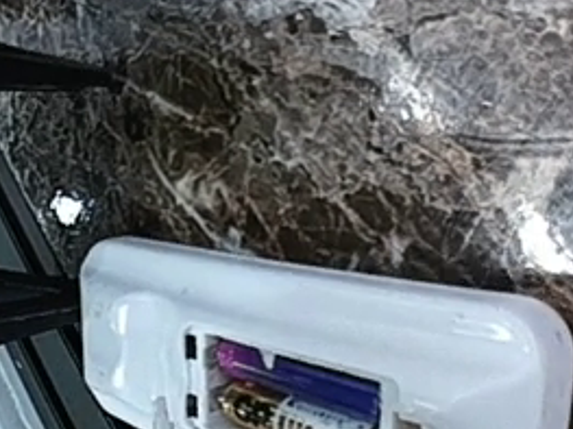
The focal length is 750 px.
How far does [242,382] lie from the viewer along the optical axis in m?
0.152

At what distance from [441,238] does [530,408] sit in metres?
0.039

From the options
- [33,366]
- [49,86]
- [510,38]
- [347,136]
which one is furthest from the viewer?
[33,366]

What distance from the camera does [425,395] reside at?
4.72 inches

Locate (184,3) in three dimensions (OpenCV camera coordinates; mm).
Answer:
(-25, -52, 179)

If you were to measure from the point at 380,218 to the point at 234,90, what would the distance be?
1.93 inches

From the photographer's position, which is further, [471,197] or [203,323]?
[203,323]

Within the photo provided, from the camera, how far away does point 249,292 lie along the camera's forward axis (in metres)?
0.146

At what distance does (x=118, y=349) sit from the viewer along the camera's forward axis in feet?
0.583

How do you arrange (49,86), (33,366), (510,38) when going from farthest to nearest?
(33,366)
(49,86)
(510,38)

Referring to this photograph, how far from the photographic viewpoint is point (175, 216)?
189mm

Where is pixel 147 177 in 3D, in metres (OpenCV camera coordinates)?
(-0.037, -0.010, 0.196)

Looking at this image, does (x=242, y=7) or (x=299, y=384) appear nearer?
(x=299, y=384)

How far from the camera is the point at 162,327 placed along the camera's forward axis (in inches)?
6.46

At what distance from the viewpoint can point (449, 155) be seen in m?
0.133

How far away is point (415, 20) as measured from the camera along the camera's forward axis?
0.442 ft

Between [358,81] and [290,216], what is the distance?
34 mm

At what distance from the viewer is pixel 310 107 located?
15.5 cm

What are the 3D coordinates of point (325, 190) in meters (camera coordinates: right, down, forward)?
(0.008, -0.005, 0.154)

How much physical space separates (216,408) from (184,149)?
6.6cm

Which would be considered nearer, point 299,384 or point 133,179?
point 299,384

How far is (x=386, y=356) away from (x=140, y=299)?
6.9 cm

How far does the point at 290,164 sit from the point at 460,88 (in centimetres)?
4.4
